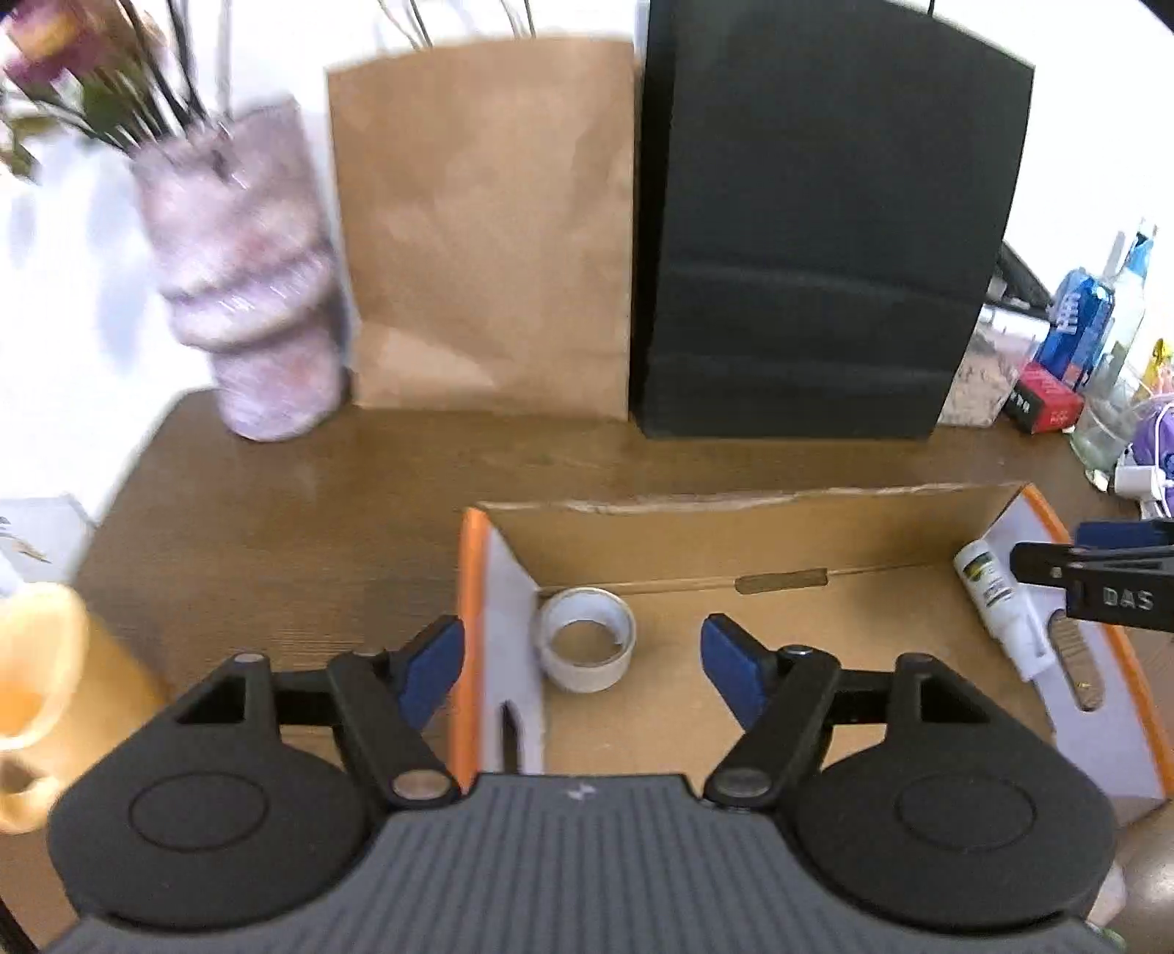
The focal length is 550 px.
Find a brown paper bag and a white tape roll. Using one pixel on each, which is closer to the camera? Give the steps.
Brown paper bag: pixel (483, 164), depth ≈ 29.5 cm
White tape roll: pixel (580, 604), depth ≈ 25.8 cm
Compare the depths: 25.8 < 29.5
Closer: white tape roll
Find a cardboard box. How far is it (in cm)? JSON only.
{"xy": [850, 574], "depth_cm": 29.9}
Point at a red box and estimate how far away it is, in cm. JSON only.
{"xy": [1041, 405], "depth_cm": 39.3}
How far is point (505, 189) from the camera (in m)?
0.305
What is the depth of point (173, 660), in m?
0.239
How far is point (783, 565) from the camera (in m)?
0.289
